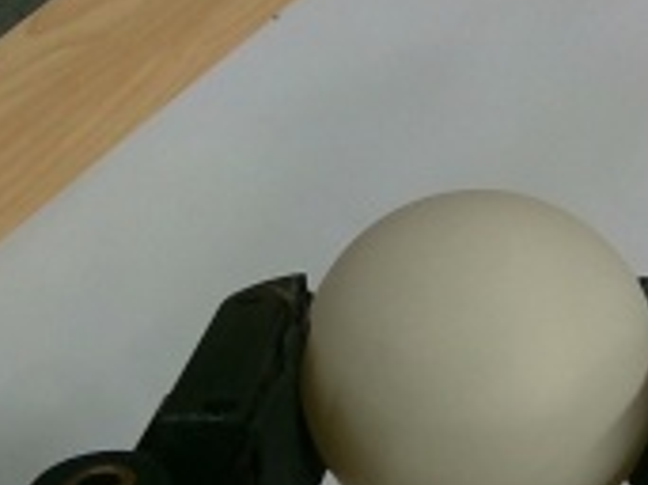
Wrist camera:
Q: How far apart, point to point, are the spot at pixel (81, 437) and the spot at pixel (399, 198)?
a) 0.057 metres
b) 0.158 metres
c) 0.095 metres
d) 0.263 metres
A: b)
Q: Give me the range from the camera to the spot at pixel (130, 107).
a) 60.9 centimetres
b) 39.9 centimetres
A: b)
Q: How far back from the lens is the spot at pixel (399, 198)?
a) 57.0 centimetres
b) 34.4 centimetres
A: b)
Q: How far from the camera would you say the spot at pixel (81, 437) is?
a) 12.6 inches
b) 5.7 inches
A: a)
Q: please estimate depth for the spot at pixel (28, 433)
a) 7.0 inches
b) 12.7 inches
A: b)
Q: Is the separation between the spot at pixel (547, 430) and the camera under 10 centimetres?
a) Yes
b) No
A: a)
